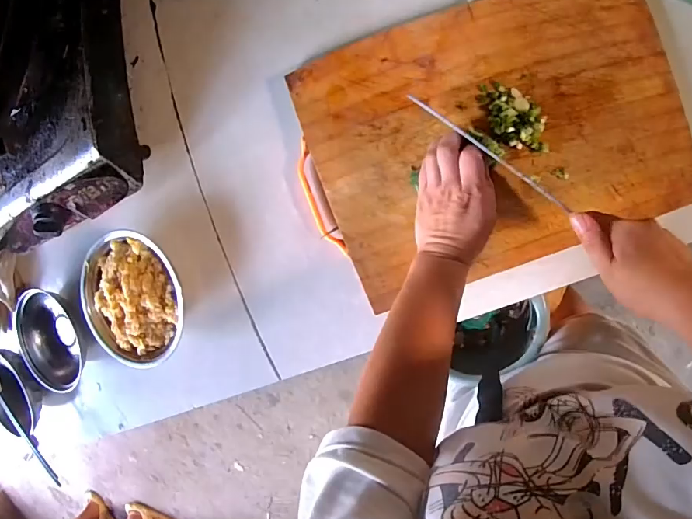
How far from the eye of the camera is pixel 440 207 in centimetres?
44.4

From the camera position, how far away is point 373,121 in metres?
0.476

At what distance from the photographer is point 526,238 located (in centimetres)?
46.7

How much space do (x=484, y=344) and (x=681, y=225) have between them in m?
0.361

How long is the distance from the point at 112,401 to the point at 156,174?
0.352m

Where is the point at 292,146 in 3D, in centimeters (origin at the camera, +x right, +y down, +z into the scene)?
(-6.3, -12.3, 51.8)

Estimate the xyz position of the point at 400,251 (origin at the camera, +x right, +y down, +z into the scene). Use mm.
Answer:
(57, -9, 498)

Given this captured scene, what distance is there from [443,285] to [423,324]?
0.156 ft

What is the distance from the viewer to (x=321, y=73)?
0.477 meters

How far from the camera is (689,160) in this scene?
409 millimetres

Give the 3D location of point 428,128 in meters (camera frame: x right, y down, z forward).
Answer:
(0.079, -0.133, 0.466)

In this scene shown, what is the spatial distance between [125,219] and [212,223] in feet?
0.408

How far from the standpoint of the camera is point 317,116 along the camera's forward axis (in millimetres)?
486

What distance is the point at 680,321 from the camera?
267 mm

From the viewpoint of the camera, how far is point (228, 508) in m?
1.588

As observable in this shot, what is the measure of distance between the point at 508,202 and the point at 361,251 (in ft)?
0.530

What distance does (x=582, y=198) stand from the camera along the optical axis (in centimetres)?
44.2
